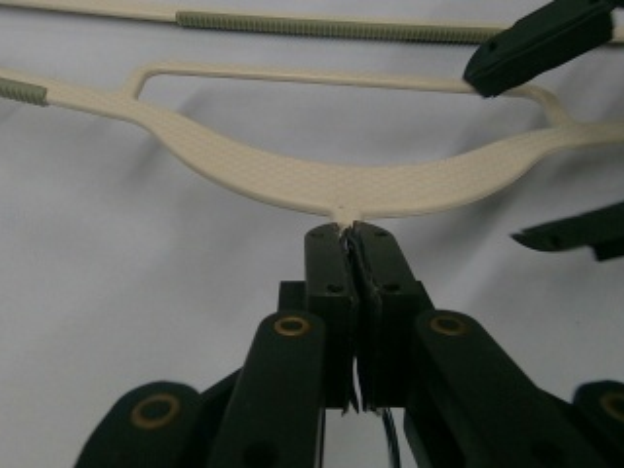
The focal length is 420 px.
- How far apart, point to point, are point [568, 141] and point [158, 256]? (in centimeters)
= 14.4
- Please compute the straight-line distance between point [318, 188] and point [468, 139]. (in centimeters)
= 10.7
- What's the z-distance of point [568, 141] from the camera? (in centimeters)
= 12.7
- Please identify which of point [318, 188] and point [223, 252] is nearest the camera.
= point [318, 188]
- Point [137, 234] — depth? (in centimeters)
= 16.3
- Camera distance of point [468, 139]? (in centimeters)
= 17.9
